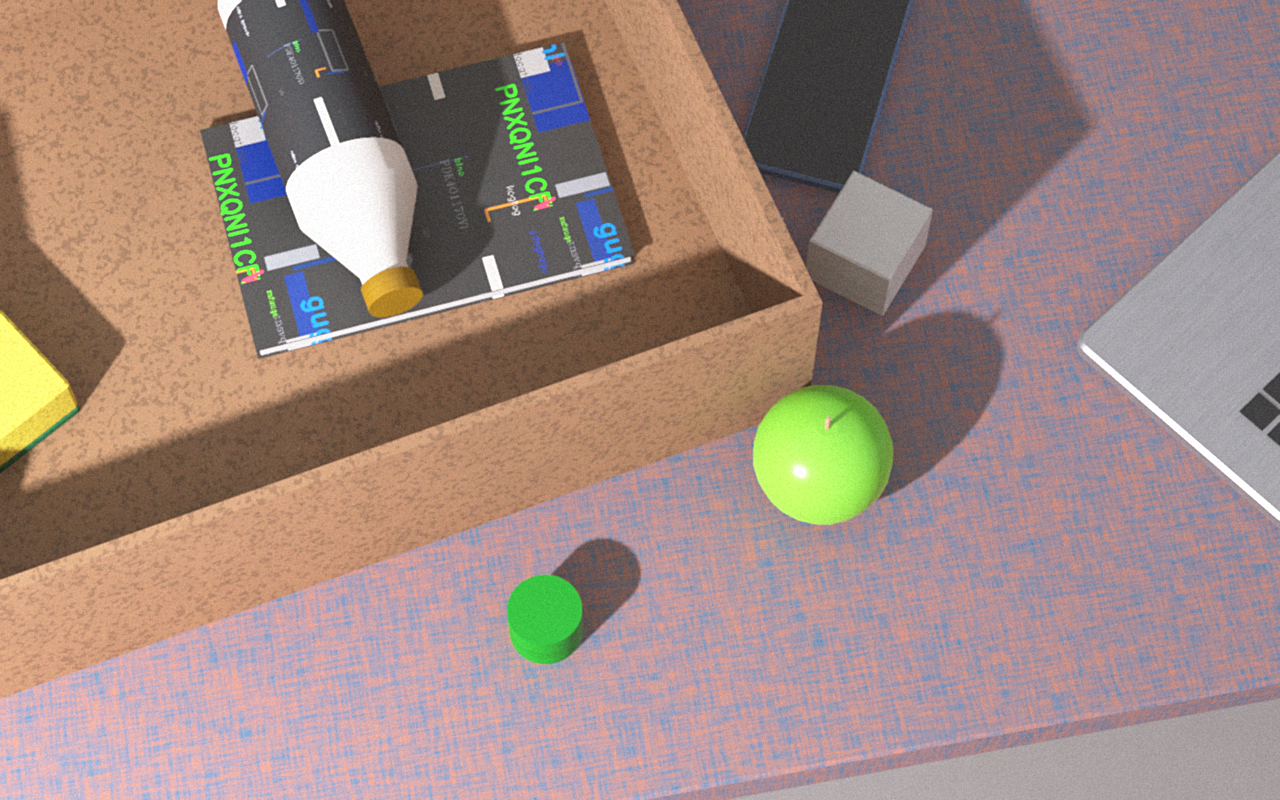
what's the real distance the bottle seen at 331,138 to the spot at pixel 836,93 0.29 metres.
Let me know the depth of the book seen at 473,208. 1.44 metres.
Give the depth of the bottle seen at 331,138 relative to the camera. 1.38 metres.
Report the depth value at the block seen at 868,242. 1.40 metres.
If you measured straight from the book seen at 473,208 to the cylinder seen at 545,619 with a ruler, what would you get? 0.25 metres.
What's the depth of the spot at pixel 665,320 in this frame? 1.42 metres.
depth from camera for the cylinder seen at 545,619 1.32 metres.
